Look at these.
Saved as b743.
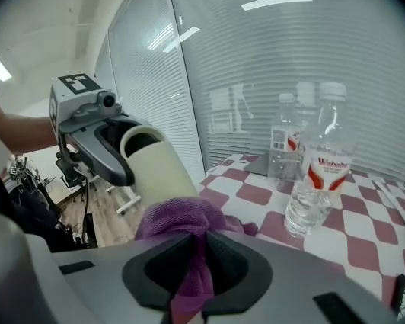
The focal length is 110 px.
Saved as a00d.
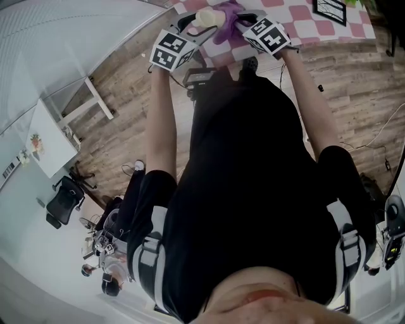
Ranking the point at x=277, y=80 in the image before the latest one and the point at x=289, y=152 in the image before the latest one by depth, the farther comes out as the point at x=277, y=80 in the image before the latest one.
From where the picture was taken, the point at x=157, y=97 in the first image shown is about seventy-three centimetres away.
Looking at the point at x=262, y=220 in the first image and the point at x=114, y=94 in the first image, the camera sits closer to the point at x=114, y=94 in the first image.
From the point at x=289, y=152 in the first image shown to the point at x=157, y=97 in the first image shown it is eighty-three centimetres.
